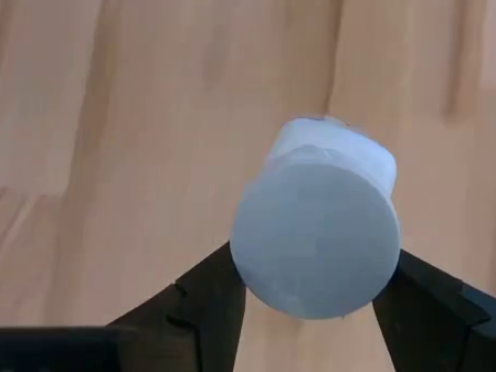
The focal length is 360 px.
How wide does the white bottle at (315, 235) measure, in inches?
about 1.4 in
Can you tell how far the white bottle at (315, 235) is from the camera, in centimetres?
about 7.8 cm
